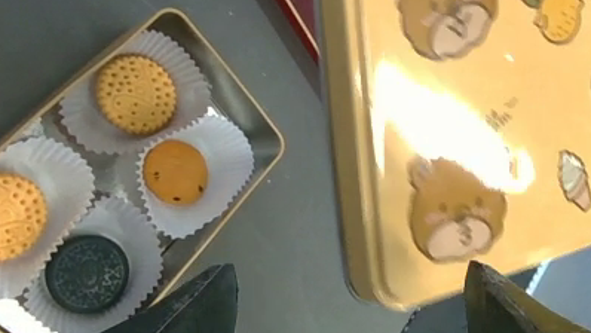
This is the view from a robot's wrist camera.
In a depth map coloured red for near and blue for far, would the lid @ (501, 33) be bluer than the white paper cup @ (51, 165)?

no

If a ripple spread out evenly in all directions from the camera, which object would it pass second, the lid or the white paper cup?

the white paper cup

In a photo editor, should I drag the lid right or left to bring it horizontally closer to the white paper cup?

left

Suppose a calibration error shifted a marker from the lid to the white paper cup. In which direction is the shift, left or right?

left

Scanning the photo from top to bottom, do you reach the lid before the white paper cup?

yes

